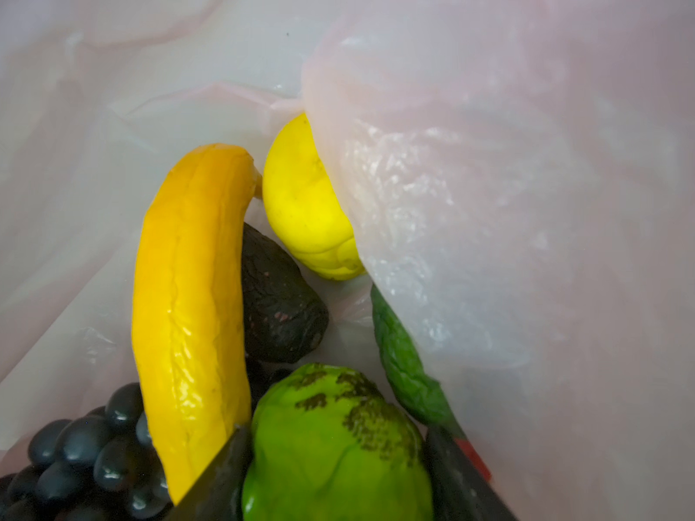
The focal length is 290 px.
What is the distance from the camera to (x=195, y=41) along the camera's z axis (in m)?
0.236

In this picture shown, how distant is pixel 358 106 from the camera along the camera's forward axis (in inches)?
3.50

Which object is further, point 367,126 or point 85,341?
point 85,341

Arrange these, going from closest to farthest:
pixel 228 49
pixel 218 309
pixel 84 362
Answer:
pixel 218 309 → pixel 84 362 → pixel 228 49

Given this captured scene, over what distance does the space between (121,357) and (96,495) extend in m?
0.083

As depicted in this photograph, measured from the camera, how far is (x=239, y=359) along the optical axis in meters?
0.094

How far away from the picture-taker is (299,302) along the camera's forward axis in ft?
0.402

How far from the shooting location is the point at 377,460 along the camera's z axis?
0.234 feet

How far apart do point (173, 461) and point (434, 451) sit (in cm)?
7.7

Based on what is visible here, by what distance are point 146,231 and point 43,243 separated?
0.680 ft

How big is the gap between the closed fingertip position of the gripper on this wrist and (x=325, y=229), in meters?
0.067

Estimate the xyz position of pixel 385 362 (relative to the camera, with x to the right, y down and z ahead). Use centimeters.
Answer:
(1.3, 3.3, 10.0)

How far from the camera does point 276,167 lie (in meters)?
0.111

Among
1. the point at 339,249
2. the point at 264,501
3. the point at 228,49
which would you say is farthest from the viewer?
the point at 228,49

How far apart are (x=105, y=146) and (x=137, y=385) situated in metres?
0.195

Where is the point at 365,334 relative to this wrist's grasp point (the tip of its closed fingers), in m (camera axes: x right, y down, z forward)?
(0.013, -0.019, 0.059)

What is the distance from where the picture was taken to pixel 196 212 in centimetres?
9.5

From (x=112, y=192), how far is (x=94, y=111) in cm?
8.2

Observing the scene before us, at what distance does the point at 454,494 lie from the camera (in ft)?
0.224

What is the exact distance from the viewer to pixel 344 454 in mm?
71

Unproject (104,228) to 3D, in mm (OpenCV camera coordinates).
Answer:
(-177, -22, 209)

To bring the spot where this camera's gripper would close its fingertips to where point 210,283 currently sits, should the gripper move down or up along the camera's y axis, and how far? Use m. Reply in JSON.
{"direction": "up", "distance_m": 0.048}

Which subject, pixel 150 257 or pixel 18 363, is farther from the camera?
pixel 18 363

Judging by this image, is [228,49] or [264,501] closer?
[264,501]

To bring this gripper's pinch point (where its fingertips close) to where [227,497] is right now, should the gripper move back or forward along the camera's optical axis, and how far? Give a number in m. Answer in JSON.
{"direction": "back", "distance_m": 0.026}

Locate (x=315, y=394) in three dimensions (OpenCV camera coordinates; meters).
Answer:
(-0.009, 0.036, 0.083)

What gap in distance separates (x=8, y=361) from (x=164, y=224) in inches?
8.83
